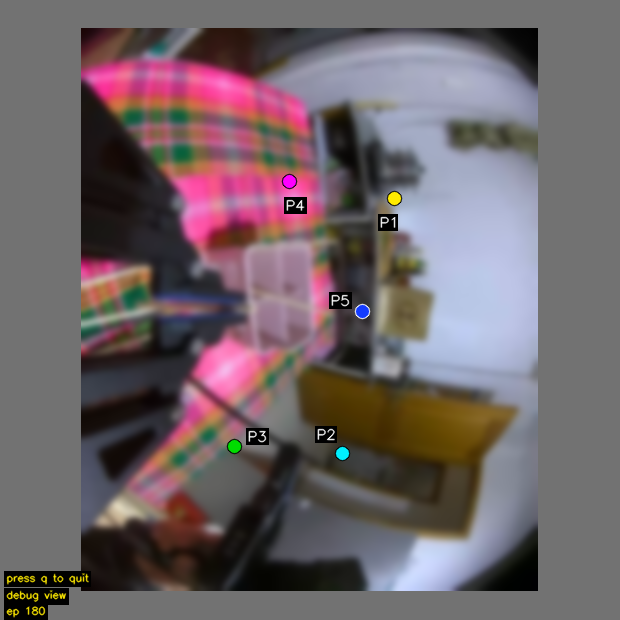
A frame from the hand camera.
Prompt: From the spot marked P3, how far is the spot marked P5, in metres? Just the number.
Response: 1.45

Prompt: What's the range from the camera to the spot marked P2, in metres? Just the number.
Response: 3.20

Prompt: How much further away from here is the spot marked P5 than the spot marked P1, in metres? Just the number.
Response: 0.34

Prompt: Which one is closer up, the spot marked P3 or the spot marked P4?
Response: spot marked P4

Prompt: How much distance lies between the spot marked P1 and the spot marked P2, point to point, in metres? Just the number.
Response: 3.93

